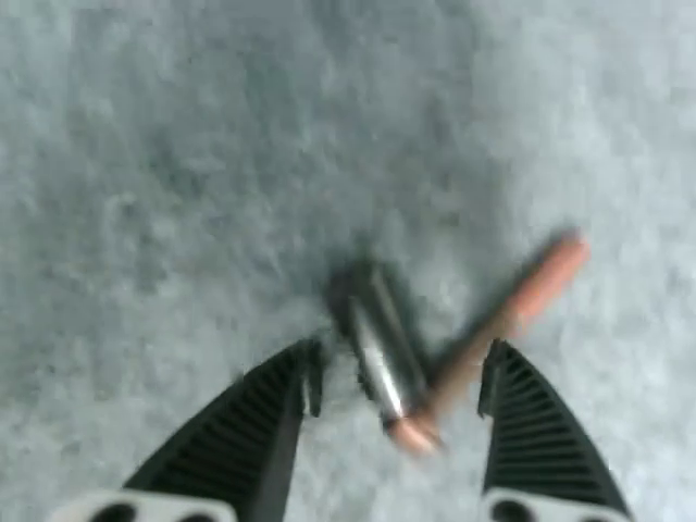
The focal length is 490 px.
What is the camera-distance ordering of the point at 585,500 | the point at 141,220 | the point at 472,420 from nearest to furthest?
the point at 585,500 < the point at 141,220 < the point at 472,420

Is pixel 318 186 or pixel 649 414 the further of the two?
pixel 649 414

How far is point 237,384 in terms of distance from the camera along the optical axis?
10.5 cm

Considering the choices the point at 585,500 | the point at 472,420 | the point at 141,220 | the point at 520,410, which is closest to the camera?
the point at 585,500

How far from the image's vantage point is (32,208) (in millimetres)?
120

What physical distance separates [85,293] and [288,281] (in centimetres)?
5.1

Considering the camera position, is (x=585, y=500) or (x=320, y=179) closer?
(x=585, y=500)

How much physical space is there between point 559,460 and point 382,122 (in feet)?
0.29

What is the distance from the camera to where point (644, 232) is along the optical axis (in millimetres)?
144

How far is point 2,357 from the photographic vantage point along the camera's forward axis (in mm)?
124

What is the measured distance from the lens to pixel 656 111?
0.455ft

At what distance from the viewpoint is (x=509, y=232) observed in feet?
0.45

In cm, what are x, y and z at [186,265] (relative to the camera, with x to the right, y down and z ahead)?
(-4.5, 0.1, 12.7)

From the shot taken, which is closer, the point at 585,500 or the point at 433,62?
the point at 585,500

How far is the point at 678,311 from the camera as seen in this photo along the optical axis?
0.15m

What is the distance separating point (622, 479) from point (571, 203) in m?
0.09

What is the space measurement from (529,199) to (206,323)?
0.09m

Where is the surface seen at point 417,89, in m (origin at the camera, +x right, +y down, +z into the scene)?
(0.015, -0.045, 0.128)

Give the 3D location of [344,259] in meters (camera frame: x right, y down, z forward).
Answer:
(-0.004, -0.001, 0.132)

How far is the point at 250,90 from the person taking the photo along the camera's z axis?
0.402 ft

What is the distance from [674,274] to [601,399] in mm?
43

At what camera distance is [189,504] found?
0.234 ft
